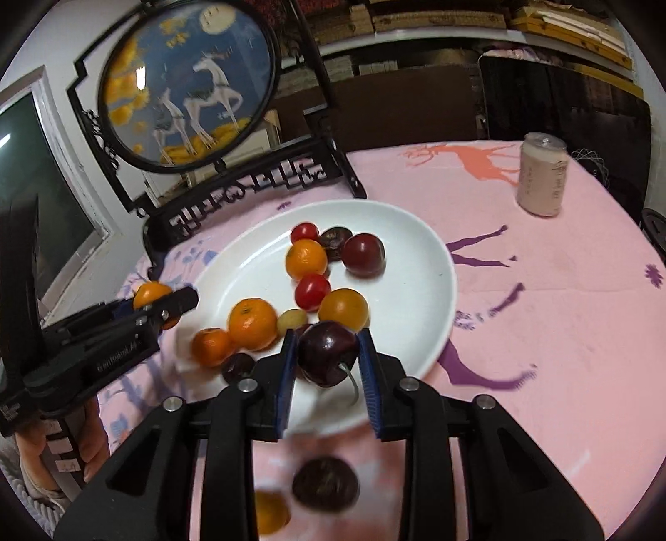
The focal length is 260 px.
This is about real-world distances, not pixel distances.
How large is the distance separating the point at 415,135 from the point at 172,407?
1083 mm

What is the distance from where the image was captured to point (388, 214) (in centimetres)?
25.5

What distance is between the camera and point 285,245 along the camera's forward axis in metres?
0.30

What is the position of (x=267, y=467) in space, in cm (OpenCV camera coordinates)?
(-4.4, 13.8, 13.8)

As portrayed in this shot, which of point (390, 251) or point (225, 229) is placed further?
point (225, 229)

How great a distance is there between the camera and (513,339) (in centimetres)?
15.1

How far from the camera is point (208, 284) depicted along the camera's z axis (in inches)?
10.39

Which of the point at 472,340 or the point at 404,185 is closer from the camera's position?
the point at 472,340

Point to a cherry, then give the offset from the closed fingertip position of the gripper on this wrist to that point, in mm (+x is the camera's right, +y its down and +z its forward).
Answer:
[329, 352], offset (-1, 0, -18)

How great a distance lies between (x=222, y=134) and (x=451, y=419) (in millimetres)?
416

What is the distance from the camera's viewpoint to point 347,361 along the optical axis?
0.369 feet

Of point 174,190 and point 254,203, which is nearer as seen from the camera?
point 254,203

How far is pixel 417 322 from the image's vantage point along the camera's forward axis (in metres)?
0.18

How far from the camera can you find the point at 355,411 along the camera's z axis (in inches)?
5.19

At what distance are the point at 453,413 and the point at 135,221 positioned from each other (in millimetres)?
1448

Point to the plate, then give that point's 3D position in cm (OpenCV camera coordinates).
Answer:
[416, 233], at (8.1, -3.5, 22.6)

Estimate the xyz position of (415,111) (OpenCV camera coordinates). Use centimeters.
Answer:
(33.3, -62.1, 81.5)

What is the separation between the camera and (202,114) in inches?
11.60

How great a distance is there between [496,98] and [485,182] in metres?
0.68
